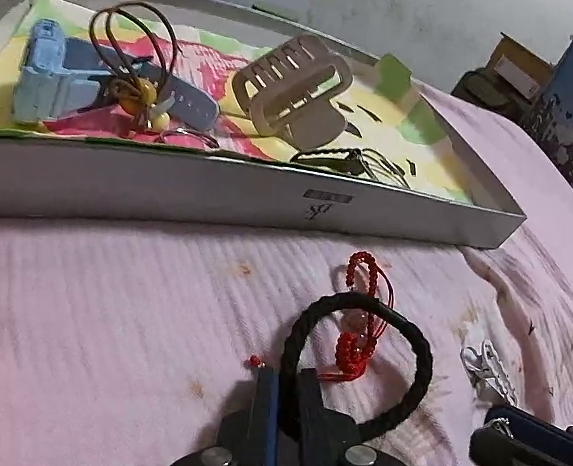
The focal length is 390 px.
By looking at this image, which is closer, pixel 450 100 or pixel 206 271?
pixel 206 271

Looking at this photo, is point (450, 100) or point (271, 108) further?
point (450, 100)

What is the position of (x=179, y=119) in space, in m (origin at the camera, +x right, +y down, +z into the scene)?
(-0.054, -0.060, 0.192)

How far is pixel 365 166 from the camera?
22.5cm

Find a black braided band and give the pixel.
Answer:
[409, 385]

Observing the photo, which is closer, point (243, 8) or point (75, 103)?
point (75, 103)

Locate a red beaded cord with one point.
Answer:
[358, 340]

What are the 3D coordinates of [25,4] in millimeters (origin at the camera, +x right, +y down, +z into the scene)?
(-188, -177, 204)

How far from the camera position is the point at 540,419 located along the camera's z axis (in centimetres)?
14.2

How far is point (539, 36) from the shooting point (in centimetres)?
225.4

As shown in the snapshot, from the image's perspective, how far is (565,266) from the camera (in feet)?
0.997

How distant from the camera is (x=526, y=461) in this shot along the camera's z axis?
0.118 metres

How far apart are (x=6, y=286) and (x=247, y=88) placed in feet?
0.542

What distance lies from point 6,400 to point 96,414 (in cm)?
2.3

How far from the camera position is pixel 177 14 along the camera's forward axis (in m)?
0.294

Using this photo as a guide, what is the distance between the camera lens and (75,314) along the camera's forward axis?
0.094 m

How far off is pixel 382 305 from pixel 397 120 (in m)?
0.254

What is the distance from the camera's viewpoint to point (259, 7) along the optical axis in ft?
5.413

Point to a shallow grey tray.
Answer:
[190,192]

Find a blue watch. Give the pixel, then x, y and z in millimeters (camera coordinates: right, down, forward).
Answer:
(50,73), at (-91, -65, 124)

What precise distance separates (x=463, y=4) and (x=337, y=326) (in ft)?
8.773
